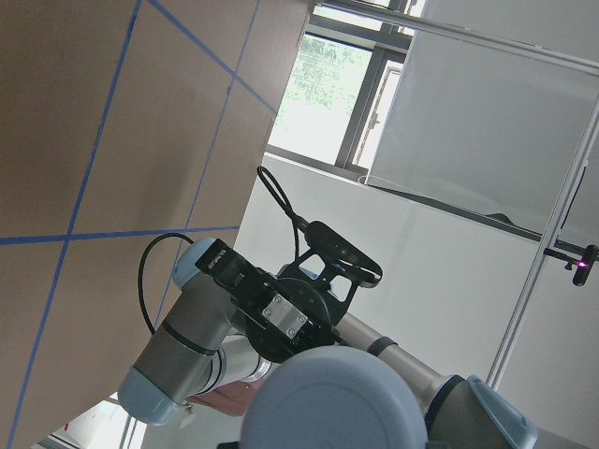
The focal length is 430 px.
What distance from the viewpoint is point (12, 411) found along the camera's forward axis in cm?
71.1

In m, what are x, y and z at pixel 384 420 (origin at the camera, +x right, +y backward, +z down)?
(0.052, -0.265, 0.119)

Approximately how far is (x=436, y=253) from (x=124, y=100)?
207.5 cm

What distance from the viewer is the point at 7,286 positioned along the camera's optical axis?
61.6 cm

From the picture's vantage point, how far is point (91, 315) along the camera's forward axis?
0.832 metres

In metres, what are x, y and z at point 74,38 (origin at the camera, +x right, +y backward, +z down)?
(-0.299, -0.575, -0.249)

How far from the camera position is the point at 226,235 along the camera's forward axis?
1375 millimetres

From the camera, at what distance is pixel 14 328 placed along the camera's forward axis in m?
0.656

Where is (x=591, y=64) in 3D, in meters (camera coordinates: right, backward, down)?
(0.911, -1.350, -0.507)

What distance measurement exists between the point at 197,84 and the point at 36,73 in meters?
0.396

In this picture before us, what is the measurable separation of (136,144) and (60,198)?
0.179 meters

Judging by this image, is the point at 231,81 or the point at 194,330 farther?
the point at 231,81

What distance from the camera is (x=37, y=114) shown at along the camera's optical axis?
0.563 m

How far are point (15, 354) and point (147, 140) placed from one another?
16.43 inches

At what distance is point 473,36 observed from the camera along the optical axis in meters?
1.357

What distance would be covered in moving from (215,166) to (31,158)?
0.567m

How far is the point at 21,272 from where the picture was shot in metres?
0.630

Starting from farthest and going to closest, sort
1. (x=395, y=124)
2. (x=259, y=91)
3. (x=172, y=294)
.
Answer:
(x=395, y=124) → (x=259, y=91) → (x=172, y=294)

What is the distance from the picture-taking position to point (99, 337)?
0.887 m

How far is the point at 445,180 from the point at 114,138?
213.8 cm

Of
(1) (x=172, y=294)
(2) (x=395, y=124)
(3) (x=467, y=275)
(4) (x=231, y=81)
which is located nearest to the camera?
(4) (x=231, y=81)

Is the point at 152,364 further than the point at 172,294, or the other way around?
the point at 172,294

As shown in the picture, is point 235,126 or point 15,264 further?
point 235,126
